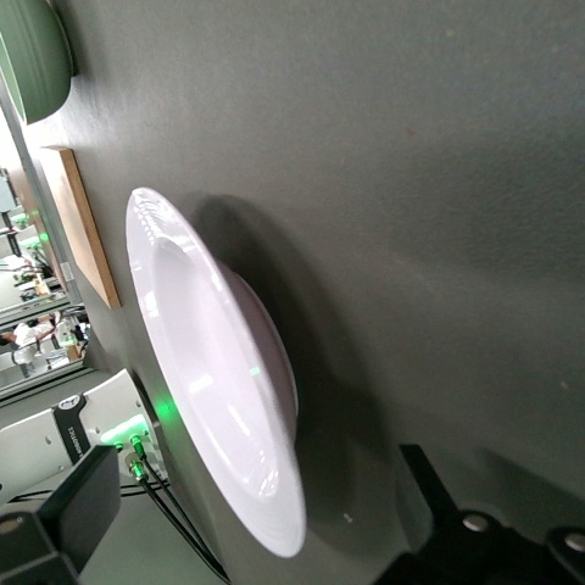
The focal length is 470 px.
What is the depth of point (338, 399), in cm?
21.2
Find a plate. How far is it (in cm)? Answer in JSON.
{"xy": [233, 408], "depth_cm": 31.7}
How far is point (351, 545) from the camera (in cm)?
25.4
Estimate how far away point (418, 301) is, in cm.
14.6
